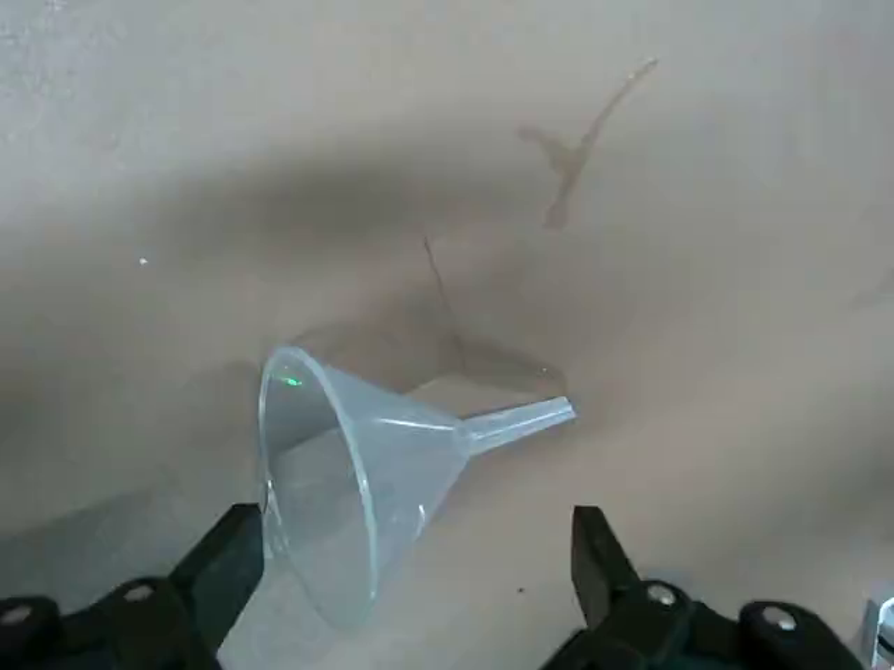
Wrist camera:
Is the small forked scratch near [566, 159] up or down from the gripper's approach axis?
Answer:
up
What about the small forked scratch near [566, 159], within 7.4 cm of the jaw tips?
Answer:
no
